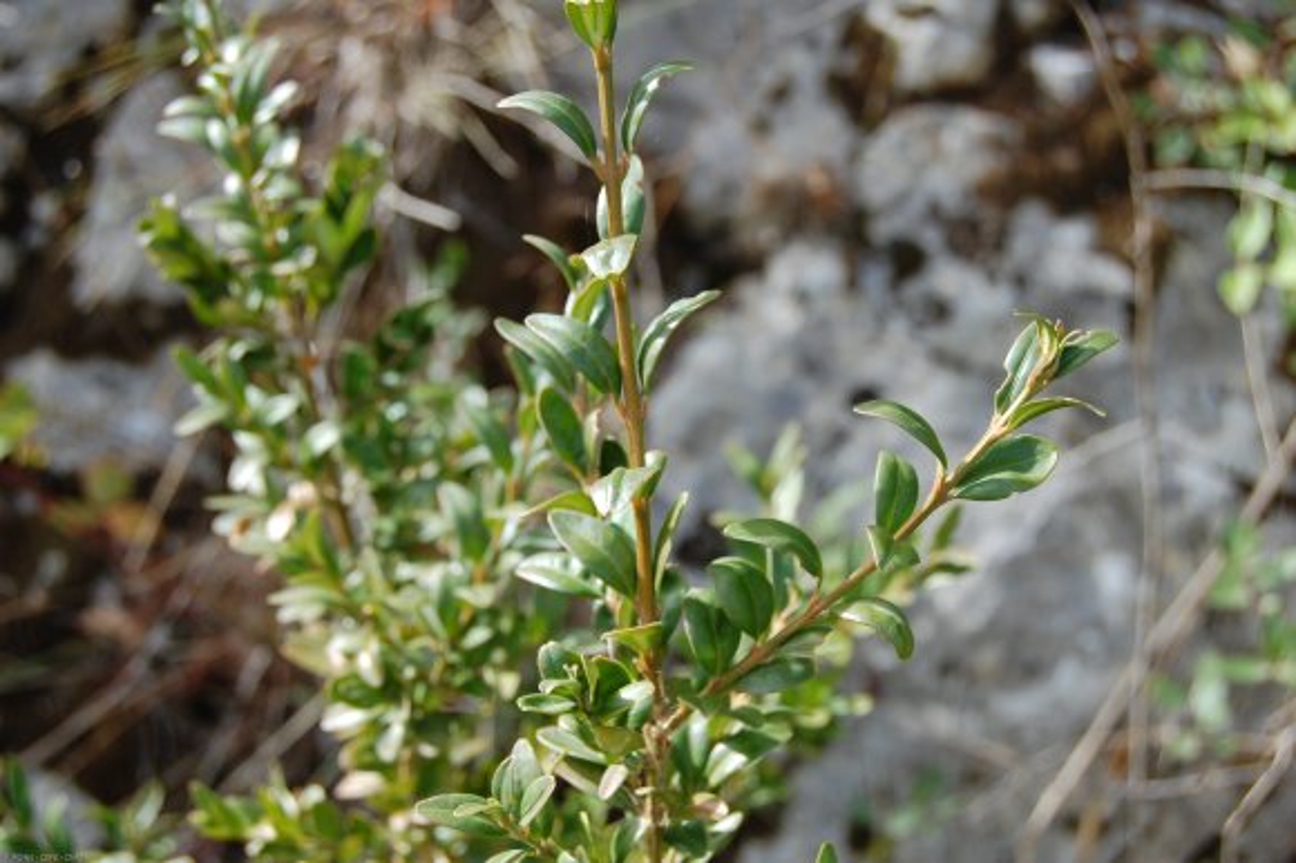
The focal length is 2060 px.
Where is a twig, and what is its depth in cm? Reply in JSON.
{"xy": [1259, 385], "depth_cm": 62.9}
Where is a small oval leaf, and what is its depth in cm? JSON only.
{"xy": [778, 539], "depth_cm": 34.0}
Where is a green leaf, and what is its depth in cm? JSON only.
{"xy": [1006, 468], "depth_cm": 33.3}
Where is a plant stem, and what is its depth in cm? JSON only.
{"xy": [847, 584], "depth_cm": 34.2}
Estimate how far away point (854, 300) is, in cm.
63.6
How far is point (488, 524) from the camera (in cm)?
41.1
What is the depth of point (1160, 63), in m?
0.66
